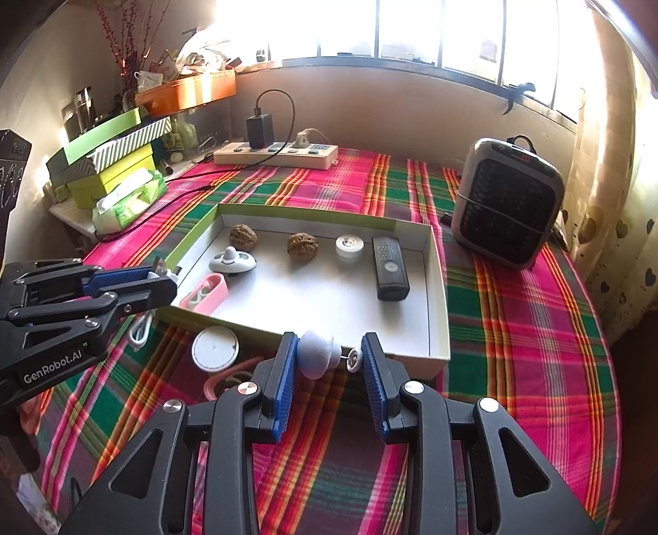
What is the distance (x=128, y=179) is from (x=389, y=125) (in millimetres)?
543

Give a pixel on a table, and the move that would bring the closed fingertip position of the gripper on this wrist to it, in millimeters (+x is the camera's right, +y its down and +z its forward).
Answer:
[535,329], offset (209, 17, 58)

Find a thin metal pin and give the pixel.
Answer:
[345,357]

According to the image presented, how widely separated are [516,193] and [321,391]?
0.252m

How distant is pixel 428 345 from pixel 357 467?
0.106m

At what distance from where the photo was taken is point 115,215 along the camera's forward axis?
10.92 inches

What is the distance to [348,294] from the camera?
22.0 cm

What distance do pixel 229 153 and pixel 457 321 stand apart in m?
0.489

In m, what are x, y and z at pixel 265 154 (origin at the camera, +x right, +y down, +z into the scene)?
(-0.114, -0.227, 0.425)

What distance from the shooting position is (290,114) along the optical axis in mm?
538

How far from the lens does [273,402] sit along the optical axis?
7.3cm

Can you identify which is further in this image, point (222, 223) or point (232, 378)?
point (222, 223)

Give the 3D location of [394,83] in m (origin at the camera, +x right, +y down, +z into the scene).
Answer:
(0.148, -0.420, 0.420)

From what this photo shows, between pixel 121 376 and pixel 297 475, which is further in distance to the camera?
pixel 121 376

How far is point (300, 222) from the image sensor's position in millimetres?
266

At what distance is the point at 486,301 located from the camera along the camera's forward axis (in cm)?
21.5

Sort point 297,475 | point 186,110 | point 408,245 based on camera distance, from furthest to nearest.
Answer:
point 186,110
point 408,245
point 297,475

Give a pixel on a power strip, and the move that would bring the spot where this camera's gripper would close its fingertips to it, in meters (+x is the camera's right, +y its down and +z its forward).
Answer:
(300, 160), offset (-0.048, -0.242, 0.285)

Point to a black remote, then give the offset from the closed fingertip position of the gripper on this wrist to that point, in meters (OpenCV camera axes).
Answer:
[389, 268], offset (0.052, -0.044, 0.082)

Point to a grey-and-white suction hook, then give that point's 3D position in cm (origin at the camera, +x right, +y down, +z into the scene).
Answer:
[232, 259], at (-8.5, -1.5, 21.9)

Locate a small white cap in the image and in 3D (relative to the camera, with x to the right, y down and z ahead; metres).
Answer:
(350, 245), at (0.022, -0.029, 0.236)

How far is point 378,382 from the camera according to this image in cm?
8.3

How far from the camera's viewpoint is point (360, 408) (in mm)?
153
